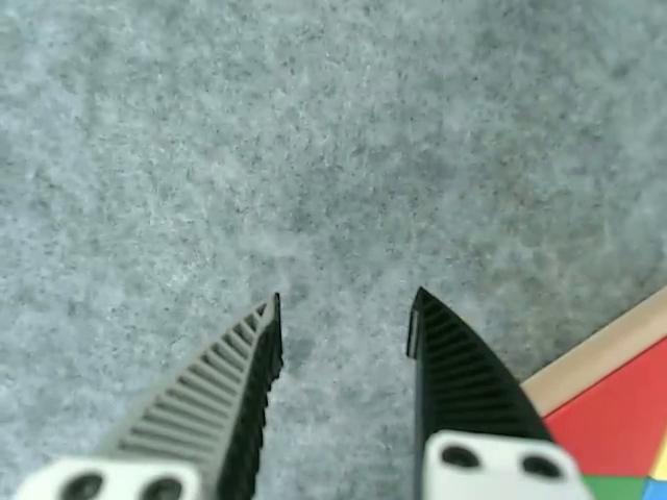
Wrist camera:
Which one's nearer, the surface at (626, 339) or the surface at (277, 77)? Use a full sentence. Answer: Of the surface at (626, 339) and the surface at (277, 77), the shallower in depth is the surface at (277, 77).
Compute the norm of the vector from the surface at (18, 135) to the surface at (424, 195). No need to be exact. Use a full sentence. Answer: The distance separating the surface at (18, 135) and the surface at (424, 195) is roughly 122 mm.
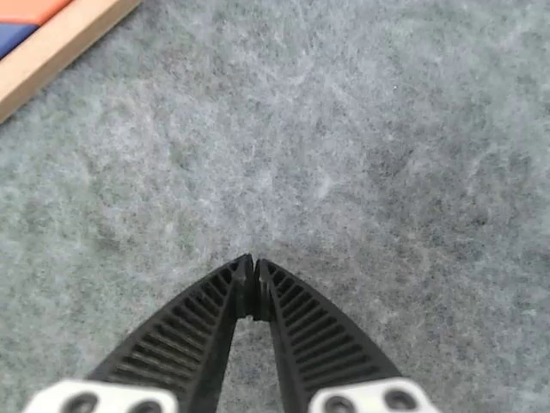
Which one's nearer, the surface at (149, 330) or the surface at (35, 12)? Use a full sentence. Answer: Of the surface at (149, 330) and the surface at (35, 12), the shallower in depth is the surface at (149, 330).
Compute the norm of the vector from the surface at (195, 237) to the surface at (505, 282). No need to be exact. Use a full sentence. Answer: The distance separating the surface at (195, 237) and the surface at (505, 282) is roughly 117 mm.
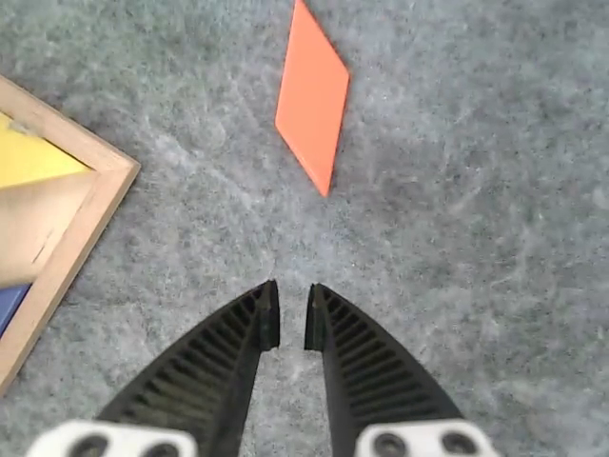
Compute the norm of the vector from the surface at (179, 36) to the surface at (69, 267). No need to be exact. Use a full sentence. Answer: The distance separating the surface at (179, 36) and the surface at (69, 267) is roughly 101 mm.
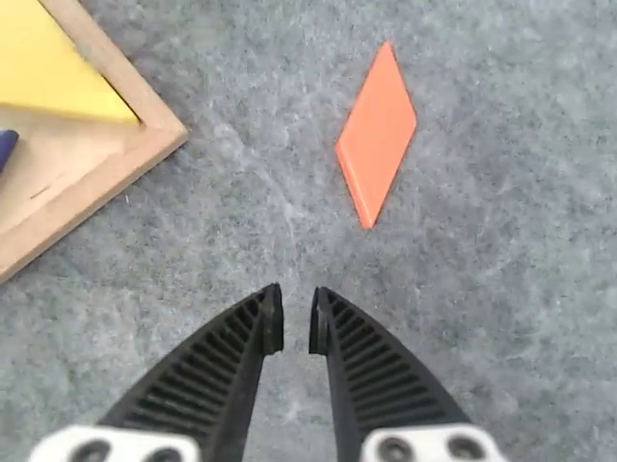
Compute the norm of the vector from the surface at (540, 113) to the surface at (335, 278). No need to be exact. Use a full sentence. Answer: The distance separating the surface at (540, 113) and the surface at (335, 278) is roughly 119 mm.
